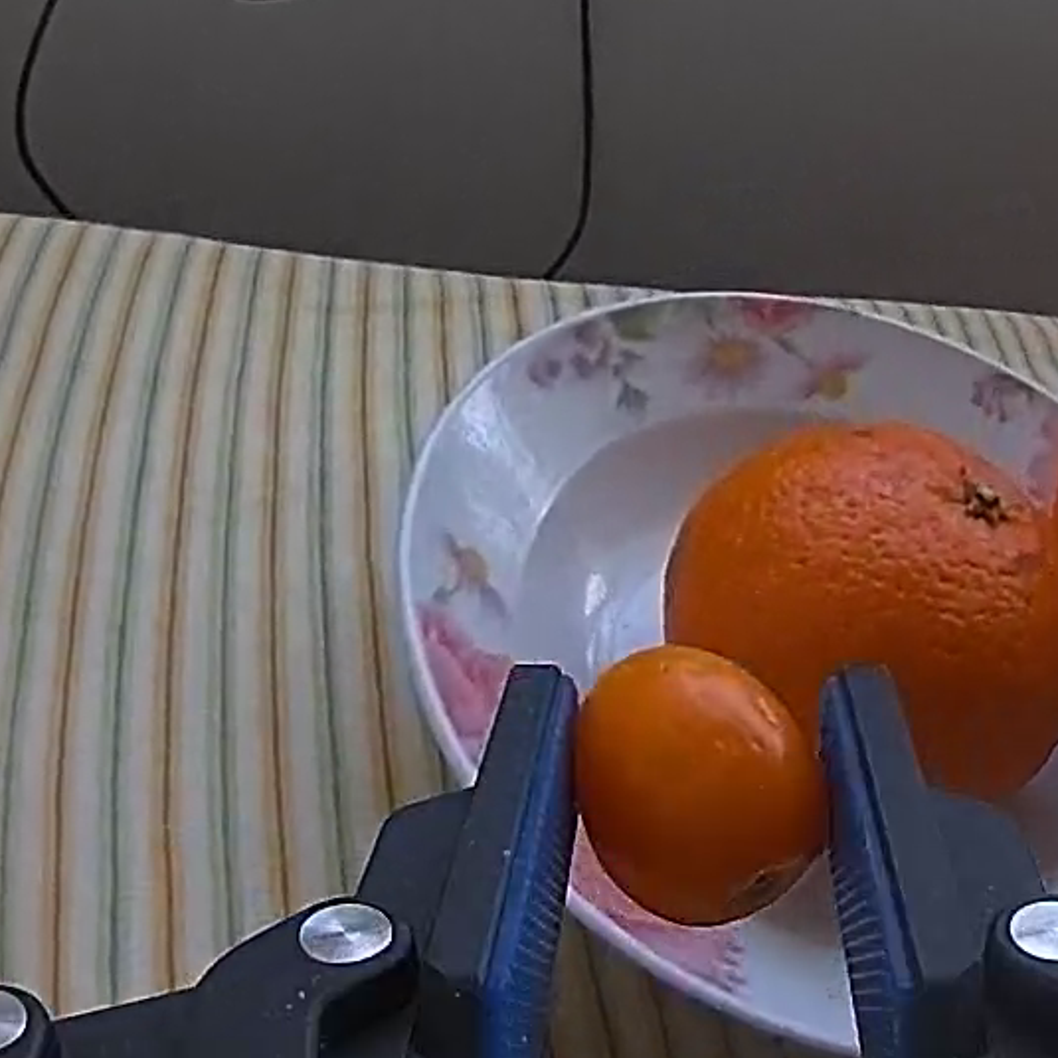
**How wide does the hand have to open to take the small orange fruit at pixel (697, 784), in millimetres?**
22 millimetres

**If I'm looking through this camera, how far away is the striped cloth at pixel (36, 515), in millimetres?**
204 millimetres

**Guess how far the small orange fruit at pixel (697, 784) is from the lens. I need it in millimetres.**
104 millimetres

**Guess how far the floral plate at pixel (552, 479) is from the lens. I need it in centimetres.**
22.7 centimetres

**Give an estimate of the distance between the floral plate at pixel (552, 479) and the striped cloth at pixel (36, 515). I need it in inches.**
3.9 inches

